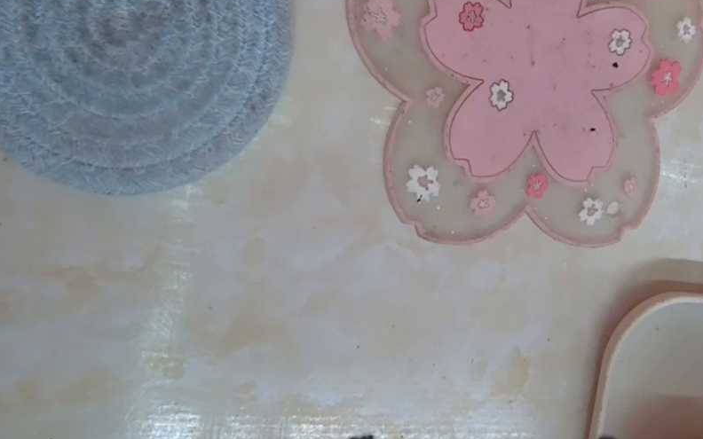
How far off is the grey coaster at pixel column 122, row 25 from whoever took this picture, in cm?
Around 21.9 centimetres.
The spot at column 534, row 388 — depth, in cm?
It's about 26.0 centimetres away.
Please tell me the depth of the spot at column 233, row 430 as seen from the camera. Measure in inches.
10.1 inches or so.
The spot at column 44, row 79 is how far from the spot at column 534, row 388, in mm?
They're about 216 millimetres apart.
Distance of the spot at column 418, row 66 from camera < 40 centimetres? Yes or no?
yes
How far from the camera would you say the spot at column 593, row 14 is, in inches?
Roughly 8.8 inches from the viewpoint.
